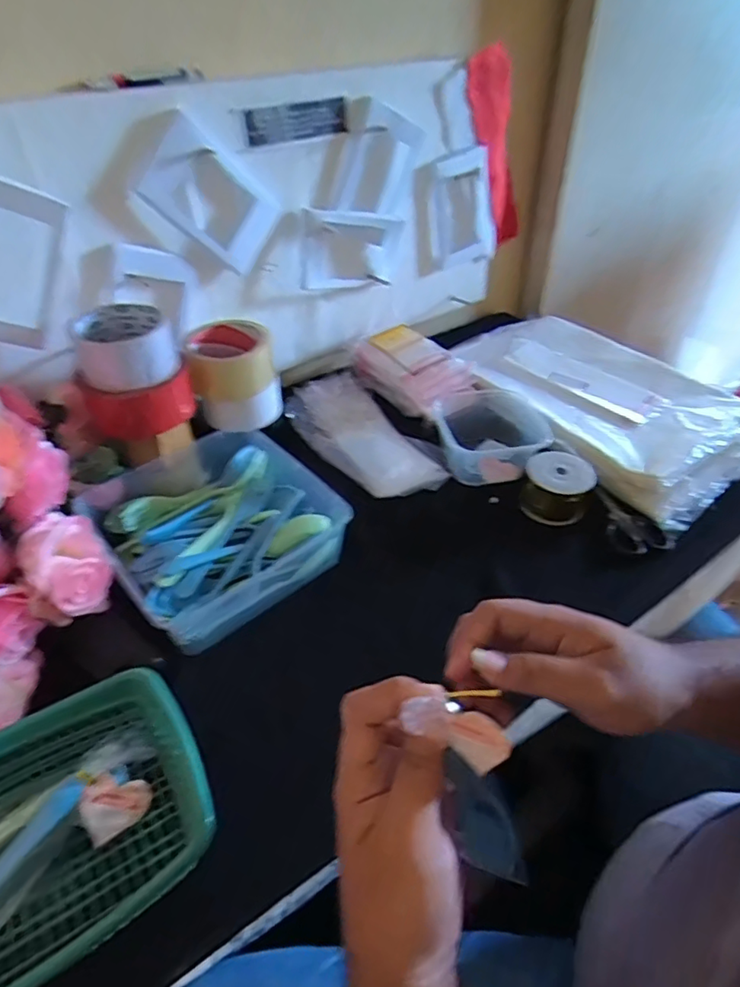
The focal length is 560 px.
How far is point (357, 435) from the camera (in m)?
0.678
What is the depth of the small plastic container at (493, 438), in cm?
67.0
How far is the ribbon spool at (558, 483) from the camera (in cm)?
61.3
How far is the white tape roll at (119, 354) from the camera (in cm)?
55.0
